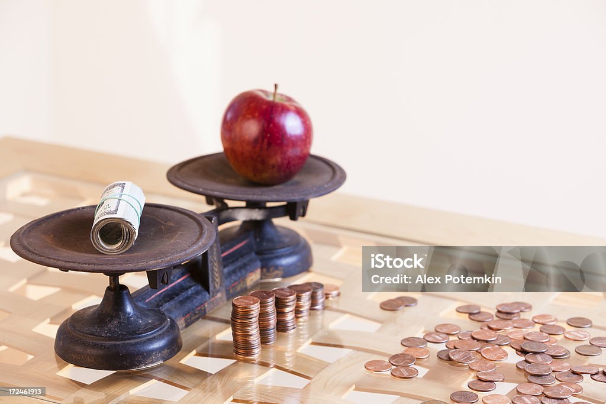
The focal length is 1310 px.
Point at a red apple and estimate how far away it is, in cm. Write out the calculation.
Position in the image: (266, 136)
Edges: (244, 93), (287, 180)
Size in pixels = sqrt((287 - 244)^2 + (180 - 93)^2) = 97 px
Real size ≈ 7.6 cm
Depth = focal length * real size / size in pixels = 1310 * 7.6 / 97 = 102.6 cm
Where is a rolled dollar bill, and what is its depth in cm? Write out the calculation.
Position in the image: (118, 217)
Edges: (106, 253), (129, 181)
Size in pixels = sqrt((129 - 106)^2 + (253 - 181)^2) = 76 px
Real size ≈ 5.1 cm
Depth = focal length * real size / size in pixels = 1310 * 5.1 / 76 = 87.9 cm
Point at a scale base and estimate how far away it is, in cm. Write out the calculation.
Position in the image: (118, 334)
Edges: (55, 338), (179, 333)
Size in pixels = sqrt((179 - 55)^2 + (338 - 333)^2) = 124 px
Real size ≈ 8.6 cm
Depth = focal length * real size / size in pixels = 1310 * 8.6 / 124 = 90.9 cm
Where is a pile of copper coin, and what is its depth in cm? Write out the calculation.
Position in the image: (245, 326)
Edges: (244, 296), (247, 357)
Size in pixels = sqrt((247 - 244)^2 + (357 - 296)^2) = 61 px
Real size ≈ 4.4 cm
Depth = focal length * real size / size in pixels = 1310 * 4.4 / 61 = 94.5 cm
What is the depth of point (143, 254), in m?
0.87
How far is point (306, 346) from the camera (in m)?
0.96
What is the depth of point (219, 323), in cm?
99.0
